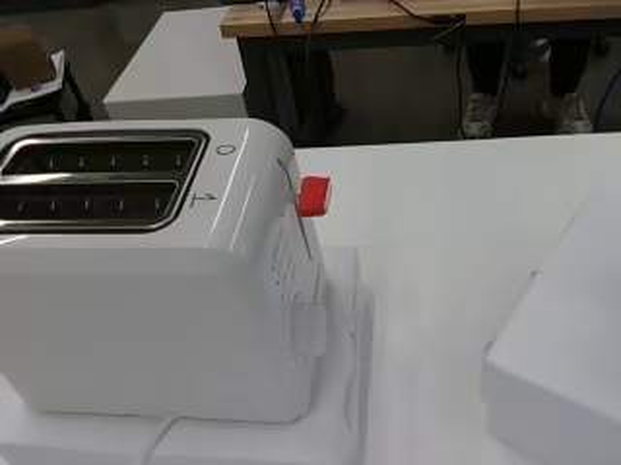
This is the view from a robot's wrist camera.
Query: how far past the spot at pixel (142, 281) is the red lever seen at (315, 196), depth-wise
Result: The range offset of the red lever seen at (315, 196) beyond the spot at pixel (142, 281) is 3 inches.
Query: Measure how far the spot at pixel (334, 225) and the red lever seen at (315, 196) are from each other.
Result: The Euclidean distance from the spot at pixel (334, 225) to the red lever seen at (315, 196) measures 10 inches.
Query: Estimate the real-world distance between the spot at pixel (398, 155) and the spot at pixel (142, 281).
Result: The spot at pixel (398, 155) and the spot at pixel (142, 281) are 18 inches apart.
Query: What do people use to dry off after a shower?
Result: A towel
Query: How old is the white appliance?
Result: The photo can't show how old it is.
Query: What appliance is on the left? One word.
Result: Toaster
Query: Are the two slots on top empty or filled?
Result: They look empty
